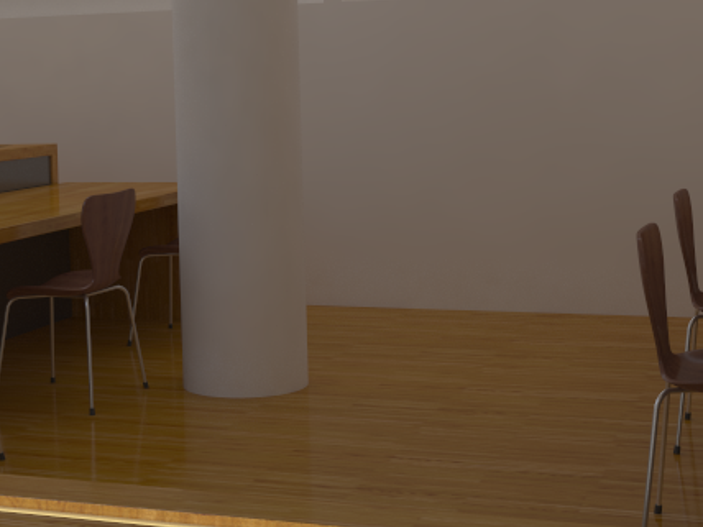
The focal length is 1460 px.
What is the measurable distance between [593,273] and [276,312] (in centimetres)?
198

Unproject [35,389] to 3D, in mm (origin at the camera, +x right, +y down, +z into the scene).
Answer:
(-1087, 437, 4993)

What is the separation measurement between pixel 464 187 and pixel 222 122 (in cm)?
197

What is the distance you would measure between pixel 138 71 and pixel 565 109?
2.01 metres

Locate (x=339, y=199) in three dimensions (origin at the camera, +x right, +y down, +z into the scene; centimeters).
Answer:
(-6, -29, 664)

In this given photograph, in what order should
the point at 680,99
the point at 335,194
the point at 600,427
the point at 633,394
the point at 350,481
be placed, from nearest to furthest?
the point at 350,481, the point at 600,427, the point at 633,394, the point at 680,99, the point at 335,194

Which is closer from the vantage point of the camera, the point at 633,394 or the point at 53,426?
the point at 53,426

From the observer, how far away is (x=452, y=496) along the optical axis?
3.72 m

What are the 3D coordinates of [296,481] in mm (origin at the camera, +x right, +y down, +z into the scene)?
(-146, 564, 3851)

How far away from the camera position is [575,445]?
420 centimetres

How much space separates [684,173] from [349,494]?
118 inches

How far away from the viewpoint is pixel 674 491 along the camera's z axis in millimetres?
3753

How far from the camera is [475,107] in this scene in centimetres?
641

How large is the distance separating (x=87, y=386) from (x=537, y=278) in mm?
2237

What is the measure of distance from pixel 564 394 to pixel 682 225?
2.78 feet

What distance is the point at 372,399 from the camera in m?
4.80

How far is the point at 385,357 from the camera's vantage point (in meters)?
5.50

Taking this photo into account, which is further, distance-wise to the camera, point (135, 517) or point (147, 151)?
point (147, 151)

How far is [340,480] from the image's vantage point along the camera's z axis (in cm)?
386

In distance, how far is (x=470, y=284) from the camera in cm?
652

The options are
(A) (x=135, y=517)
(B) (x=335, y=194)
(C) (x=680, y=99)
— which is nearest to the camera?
(A) (x=135, y=517)

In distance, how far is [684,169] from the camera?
20.3 feet
